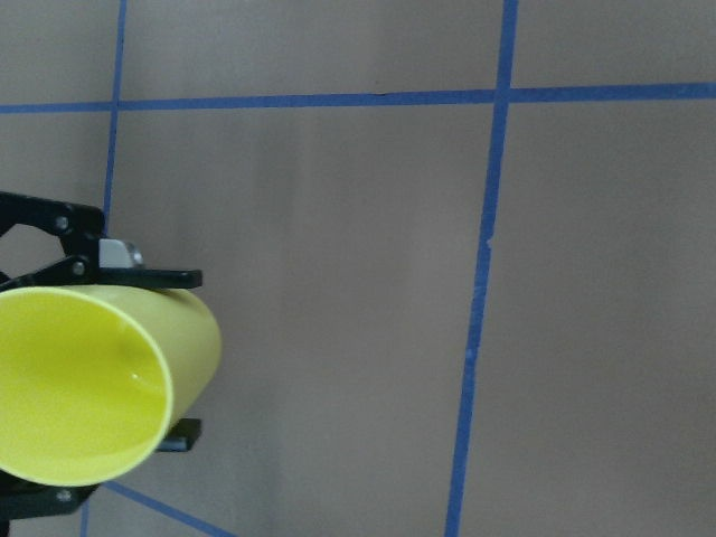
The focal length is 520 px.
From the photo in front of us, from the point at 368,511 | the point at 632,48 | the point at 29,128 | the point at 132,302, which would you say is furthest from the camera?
the point at 29,128

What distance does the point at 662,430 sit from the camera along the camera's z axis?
318 millimetres

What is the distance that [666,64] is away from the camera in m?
0.316

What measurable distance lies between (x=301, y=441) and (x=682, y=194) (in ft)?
1.091

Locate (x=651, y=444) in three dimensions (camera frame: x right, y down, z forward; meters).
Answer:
(0.183, 0.111, 0.321)

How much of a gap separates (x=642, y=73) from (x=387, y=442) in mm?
309

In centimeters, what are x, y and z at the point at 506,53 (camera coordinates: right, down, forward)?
(10.3, -14.8, 35.8)

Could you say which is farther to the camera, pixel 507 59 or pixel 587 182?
pixel 507 59

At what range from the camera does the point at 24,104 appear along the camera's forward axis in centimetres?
59.1

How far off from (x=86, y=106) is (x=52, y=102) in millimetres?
59

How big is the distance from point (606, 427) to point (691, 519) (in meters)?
0.069

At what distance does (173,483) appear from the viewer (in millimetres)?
496

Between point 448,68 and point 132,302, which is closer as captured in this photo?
point 132,302

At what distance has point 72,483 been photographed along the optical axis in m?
0.189

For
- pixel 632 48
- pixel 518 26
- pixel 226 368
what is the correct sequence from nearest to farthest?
pixel 632 48 < pixel 518 26 < pixel 226 368

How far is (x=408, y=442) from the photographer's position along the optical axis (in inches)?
15.35

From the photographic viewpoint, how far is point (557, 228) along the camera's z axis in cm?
34.4

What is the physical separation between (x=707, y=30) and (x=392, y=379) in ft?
1.003

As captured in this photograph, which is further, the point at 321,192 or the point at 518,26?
the point at 321,192

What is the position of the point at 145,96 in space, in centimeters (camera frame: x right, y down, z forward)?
(-20.9, -16.7, 50.8)

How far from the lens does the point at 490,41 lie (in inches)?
14.26

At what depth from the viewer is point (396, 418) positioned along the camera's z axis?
39.4cm

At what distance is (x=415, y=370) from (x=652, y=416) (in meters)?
0.156
